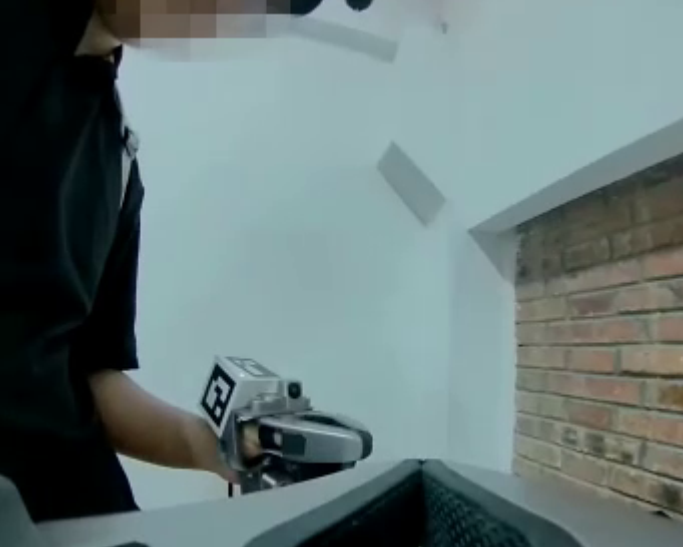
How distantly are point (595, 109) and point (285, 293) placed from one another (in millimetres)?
787

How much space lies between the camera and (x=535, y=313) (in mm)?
639

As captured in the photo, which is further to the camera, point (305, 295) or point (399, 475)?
point (305, 295)

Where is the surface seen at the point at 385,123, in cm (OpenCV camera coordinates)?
(12.7, -50.4, 97.6)

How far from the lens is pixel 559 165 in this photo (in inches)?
18.01

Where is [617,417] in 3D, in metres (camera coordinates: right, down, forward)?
(0.499, 0.263, 0.362)

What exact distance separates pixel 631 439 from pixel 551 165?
0.55 metres

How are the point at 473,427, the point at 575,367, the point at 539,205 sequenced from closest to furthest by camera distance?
the point at 575,367
the point at 539,205
the point at 473,427

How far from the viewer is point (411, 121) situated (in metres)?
0.81

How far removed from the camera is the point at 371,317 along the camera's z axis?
82.3 cm

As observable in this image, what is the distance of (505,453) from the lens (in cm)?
61.9

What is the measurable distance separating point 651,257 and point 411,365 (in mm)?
645

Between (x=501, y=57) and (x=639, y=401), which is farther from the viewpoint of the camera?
(x=501, y=57)

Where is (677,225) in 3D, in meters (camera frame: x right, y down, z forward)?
(0.554, -0.109, 0.313)

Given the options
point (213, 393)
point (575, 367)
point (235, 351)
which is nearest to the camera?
point (213, 393)

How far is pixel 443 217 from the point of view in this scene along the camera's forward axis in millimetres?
797

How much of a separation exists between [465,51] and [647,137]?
837mm

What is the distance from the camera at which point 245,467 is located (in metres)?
0.27

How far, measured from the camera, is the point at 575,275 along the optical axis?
533 millimetres

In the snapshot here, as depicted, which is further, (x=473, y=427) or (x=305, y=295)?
(x=305, y=295)

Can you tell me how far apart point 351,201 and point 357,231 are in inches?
3.67

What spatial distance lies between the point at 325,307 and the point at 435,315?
292mm

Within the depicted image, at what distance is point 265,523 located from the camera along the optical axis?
58mm
